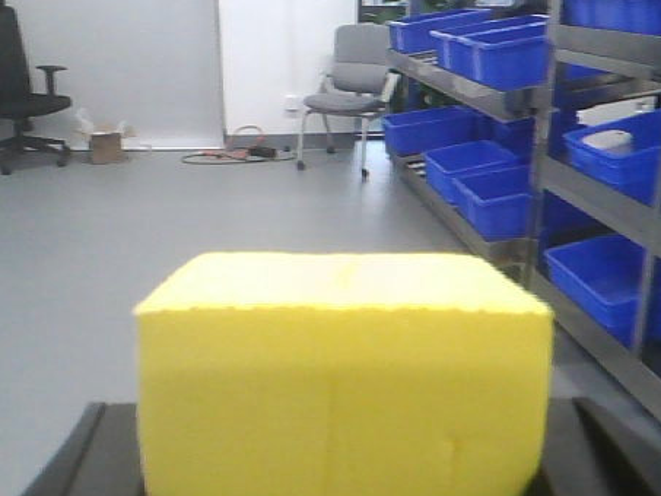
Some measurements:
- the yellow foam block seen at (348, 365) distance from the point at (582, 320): 216 centimeters
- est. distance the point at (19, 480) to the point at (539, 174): 170 centimeters
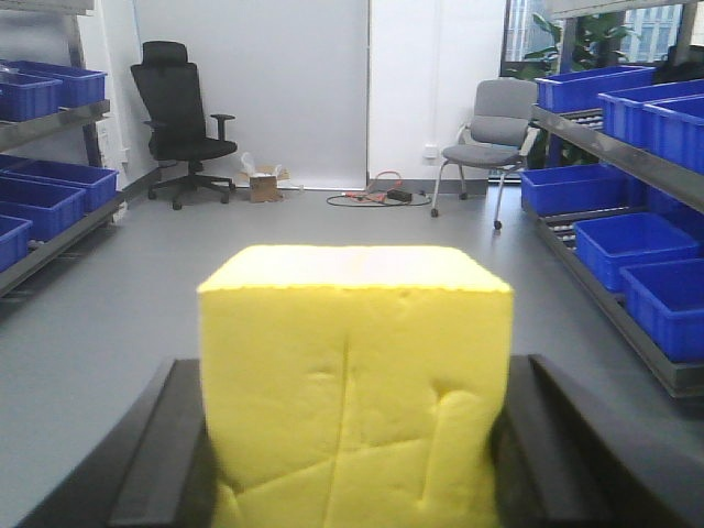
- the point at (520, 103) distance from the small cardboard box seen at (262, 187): 182 centimeters
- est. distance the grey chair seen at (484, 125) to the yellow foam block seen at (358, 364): 377 centimeters
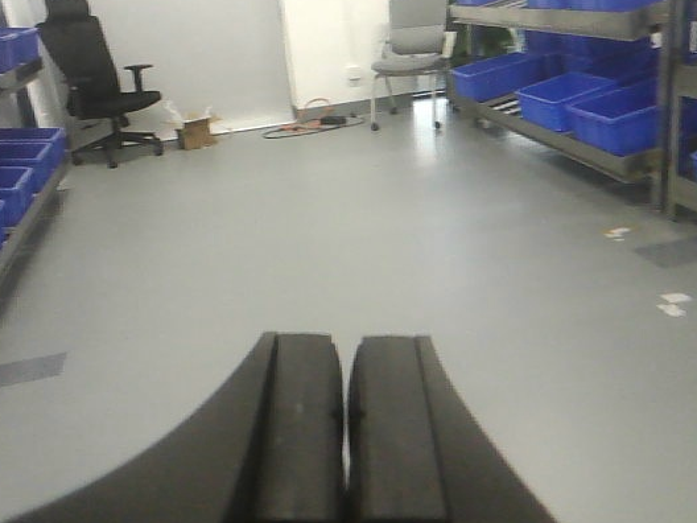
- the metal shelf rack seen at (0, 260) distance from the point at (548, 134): 236 centimeters
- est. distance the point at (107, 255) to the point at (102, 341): 76 centimeters
